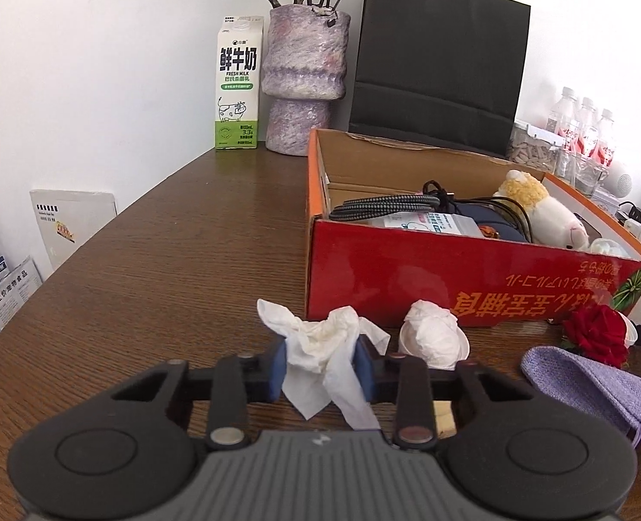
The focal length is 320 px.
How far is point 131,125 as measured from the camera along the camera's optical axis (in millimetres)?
595

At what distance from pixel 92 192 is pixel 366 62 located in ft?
2.466

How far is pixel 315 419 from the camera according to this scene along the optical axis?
0.140 meters

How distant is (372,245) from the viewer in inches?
6.12

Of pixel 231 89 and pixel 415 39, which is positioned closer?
pixel 415 39

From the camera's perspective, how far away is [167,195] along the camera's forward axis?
33.6cm

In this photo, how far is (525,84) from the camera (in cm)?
45.6

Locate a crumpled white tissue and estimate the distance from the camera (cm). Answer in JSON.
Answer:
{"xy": [325, 353], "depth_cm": 14.1}

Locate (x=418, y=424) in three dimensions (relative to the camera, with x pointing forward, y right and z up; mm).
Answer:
(62, 22, -36)

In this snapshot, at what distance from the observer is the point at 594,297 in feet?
0.612

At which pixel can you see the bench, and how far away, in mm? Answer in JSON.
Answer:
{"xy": [174, 254], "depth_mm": 243}

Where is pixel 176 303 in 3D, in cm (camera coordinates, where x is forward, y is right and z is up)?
(19.7, -9.5, -2.8)

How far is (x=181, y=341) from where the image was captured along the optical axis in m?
0.171

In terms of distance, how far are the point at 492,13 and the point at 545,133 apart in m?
0.209

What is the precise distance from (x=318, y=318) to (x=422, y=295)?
0.061 m

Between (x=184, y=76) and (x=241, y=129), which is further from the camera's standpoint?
(x=184, y=76)

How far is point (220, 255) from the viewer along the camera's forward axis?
0.811 feet

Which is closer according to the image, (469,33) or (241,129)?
(469,33)

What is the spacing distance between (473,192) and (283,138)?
0.294 m
